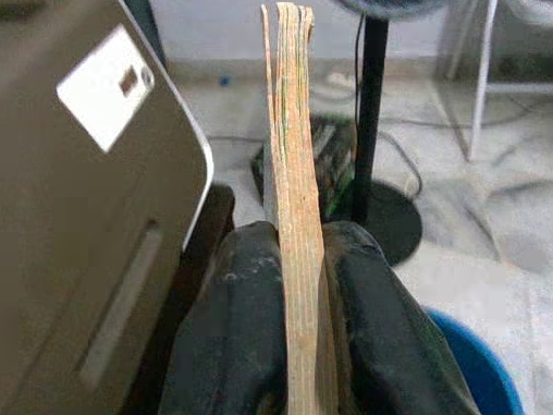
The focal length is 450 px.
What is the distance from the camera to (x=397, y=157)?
45.62 inches

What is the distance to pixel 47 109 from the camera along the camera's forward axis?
26.0cm

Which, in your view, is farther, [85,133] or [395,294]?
[85,133]

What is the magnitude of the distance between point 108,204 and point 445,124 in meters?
1.120

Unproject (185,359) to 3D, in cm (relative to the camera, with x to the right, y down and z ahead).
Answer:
(-1.2, 2.1, 6.0)

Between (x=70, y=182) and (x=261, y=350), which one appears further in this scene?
(x=70, y=182)

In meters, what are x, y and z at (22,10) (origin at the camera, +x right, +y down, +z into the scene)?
(-0.185, -0.143, 0.320)

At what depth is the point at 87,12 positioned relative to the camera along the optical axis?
30.9 cm

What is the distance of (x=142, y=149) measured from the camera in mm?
329

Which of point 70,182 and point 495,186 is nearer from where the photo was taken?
point 70,182

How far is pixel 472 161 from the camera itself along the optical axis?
112.9 centimetres

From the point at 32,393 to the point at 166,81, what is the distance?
249 mm

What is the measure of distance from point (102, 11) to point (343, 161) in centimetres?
75.4

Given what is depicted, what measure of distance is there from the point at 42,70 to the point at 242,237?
0.797 ft

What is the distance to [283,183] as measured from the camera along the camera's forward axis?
0.336 ft

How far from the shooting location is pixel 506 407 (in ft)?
1.800

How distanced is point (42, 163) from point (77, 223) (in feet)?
0.134

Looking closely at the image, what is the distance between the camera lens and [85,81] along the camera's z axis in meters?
0.288

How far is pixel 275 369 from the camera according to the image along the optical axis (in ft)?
0.193

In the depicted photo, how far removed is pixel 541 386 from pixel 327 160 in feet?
1.888

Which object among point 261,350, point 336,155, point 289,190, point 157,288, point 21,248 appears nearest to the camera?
point 261,350

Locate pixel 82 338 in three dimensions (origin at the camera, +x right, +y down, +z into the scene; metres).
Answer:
(-0.119, 0.080, 0.267)

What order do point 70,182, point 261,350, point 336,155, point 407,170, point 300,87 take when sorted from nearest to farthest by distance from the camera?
point 261,350, point 300,87, point 70,182, point 336,155, point 407,170
